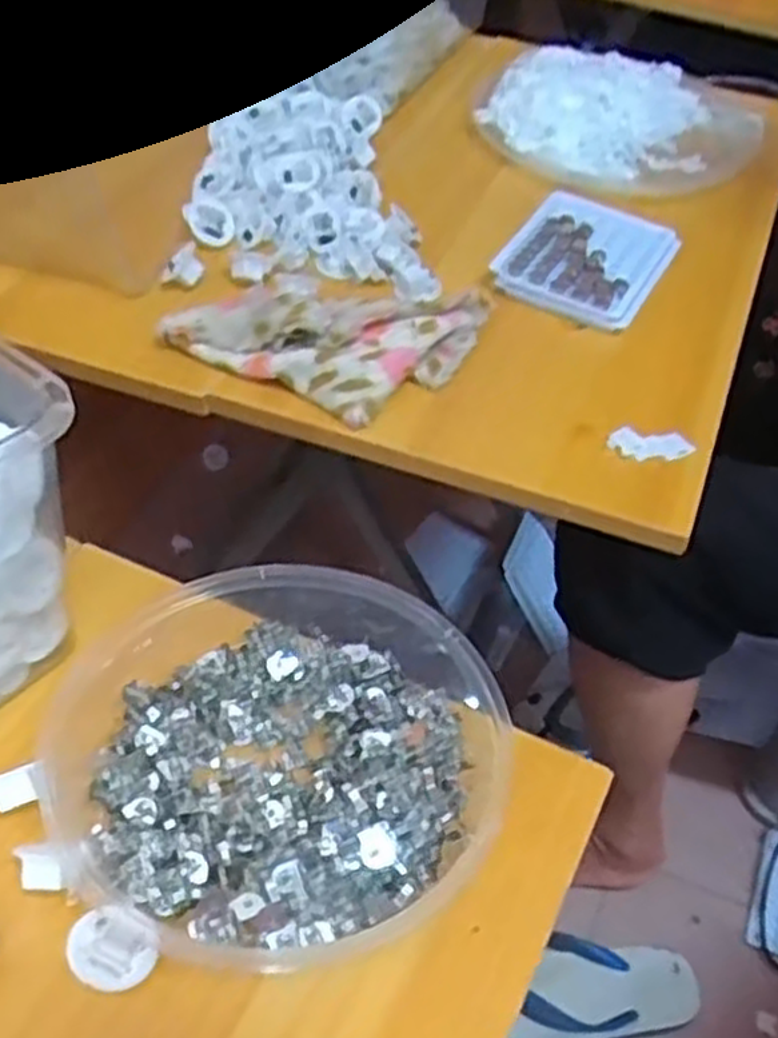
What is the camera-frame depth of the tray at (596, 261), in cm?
67.4
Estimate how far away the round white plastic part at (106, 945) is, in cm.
36.2
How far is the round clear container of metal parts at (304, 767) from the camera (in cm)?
40.8
